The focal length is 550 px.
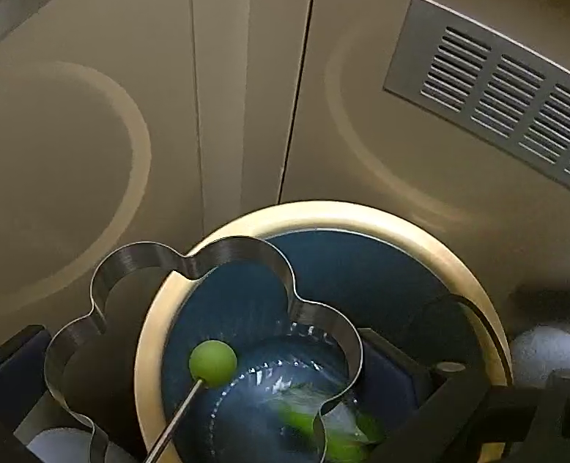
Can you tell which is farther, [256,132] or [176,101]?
[256,132]

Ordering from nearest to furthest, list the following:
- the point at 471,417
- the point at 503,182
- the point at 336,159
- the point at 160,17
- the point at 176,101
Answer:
the point at 471,417, the point at 160,17, the point at 176,101, the point at 503,182, the point at 336,159

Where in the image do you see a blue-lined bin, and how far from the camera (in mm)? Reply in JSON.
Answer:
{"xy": [440, 257], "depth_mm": 436}

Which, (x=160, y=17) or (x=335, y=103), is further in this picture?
(x=335, y=103)

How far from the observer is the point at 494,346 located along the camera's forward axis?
1.319 ft

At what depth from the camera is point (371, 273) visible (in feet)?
1.58

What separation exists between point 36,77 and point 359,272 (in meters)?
0.35

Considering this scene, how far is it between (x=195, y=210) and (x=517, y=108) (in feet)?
0.91

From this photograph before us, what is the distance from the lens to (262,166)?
0.51 metres

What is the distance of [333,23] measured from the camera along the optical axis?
34.1 cm

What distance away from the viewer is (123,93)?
0.27 metres

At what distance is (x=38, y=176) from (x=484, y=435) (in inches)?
8.59

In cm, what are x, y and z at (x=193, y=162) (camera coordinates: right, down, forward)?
(-6.9, -5.2, 40.7)

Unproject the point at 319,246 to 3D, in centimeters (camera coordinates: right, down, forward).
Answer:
(3.0, 1.3, 46.8)

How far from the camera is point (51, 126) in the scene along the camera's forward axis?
8.90 inches

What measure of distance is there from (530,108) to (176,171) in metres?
0.25

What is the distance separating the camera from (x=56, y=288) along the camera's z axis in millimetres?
303

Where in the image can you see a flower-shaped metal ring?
(147, 261)

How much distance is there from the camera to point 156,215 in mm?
394
